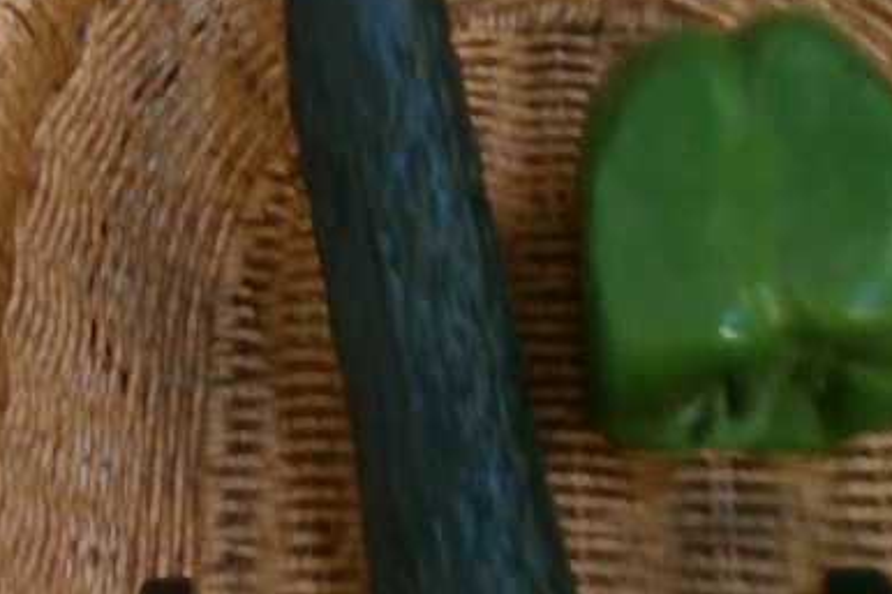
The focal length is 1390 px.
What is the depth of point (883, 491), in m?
0.297
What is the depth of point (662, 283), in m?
0.254
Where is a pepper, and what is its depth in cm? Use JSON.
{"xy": [763, 239], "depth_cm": 25.1}
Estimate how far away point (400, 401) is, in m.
0.255
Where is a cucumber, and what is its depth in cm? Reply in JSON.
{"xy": [435, 373], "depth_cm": 25.4}
